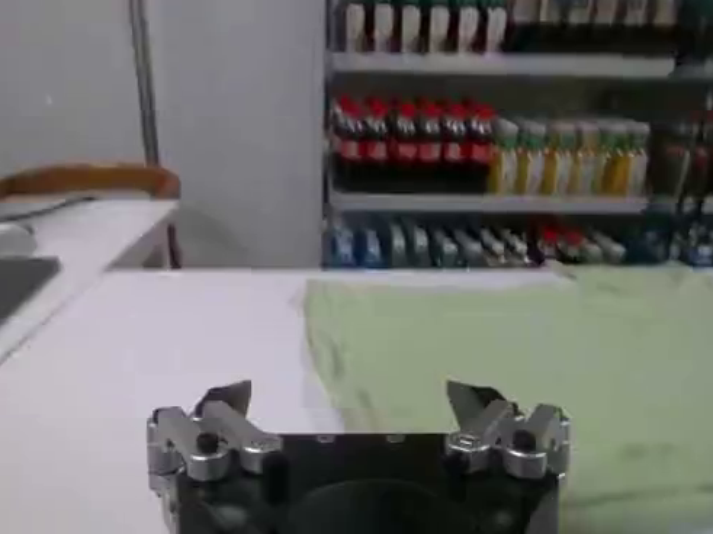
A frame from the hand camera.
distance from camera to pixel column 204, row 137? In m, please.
Pixel column 204, row 137 sits about 1.776 m away.
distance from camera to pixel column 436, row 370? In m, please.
Pixel column 436, row 370 sits about 0.404 m away.
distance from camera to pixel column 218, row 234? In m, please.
Pixel column 218, row 234 sits about 1.913 m away.
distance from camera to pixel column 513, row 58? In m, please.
Pixel column 513, row 58 sits about 1.257 m away.
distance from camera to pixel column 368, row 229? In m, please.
Pixel column 368, row 229 sits about 1.527 m away.
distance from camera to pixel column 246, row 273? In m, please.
Pixel column 246, row 273 sits about 0.591 m away.
